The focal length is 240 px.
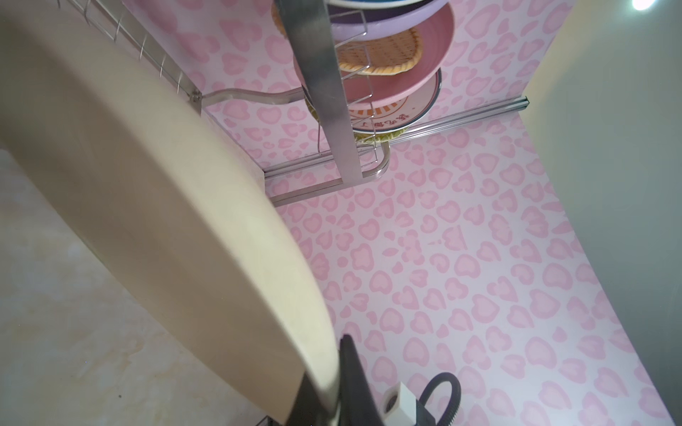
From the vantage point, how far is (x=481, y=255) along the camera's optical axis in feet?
2.39

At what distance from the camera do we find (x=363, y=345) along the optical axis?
2.367ft

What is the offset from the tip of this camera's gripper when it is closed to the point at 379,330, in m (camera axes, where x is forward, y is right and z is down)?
(0.631, 0.147, 0.284)

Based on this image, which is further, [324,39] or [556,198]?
[556,198]

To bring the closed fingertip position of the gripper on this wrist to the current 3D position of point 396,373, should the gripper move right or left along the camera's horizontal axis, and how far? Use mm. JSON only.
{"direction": "right", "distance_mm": 186}

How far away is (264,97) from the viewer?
0.46 metres

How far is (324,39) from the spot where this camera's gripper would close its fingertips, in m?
0.18

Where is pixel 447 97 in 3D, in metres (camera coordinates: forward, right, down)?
(0.767, 0.373, -0.349)

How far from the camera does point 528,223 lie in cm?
72.5

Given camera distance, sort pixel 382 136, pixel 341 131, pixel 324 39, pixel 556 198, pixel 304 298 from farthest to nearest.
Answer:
pixel 556 198 → pixel 382 136 → pixel 341 131 → pixel 324 39 → pixel 304 298

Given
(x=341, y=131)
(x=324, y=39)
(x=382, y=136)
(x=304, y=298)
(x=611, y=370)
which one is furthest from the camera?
(x=611, y=370)

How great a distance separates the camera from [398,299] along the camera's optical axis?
74.0 centimetres

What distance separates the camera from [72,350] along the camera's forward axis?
27.4 cm

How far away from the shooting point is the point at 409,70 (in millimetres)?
268

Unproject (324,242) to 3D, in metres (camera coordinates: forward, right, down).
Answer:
(0.844, -0.028, 0.098)

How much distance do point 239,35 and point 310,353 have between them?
0.62m

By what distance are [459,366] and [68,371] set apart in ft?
2.60

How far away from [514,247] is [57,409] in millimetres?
966

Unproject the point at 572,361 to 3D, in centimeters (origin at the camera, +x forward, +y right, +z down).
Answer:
(61.2, 62.1, 35.7)

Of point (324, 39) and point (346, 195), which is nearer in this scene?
point (324, 39)

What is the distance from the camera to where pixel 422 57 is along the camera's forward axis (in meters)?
0.28

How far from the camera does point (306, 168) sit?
936mm

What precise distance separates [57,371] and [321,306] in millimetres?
376

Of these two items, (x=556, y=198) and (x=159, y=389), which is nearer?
(x=159, y=389)

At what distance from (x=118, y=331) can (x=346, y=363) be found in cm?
40.0

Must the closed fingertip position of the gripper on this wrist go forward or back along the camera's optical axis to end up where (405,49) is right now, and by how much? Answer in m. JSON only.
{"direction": "forward", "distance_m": 0.192}

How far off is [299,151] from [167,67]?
48.1cm
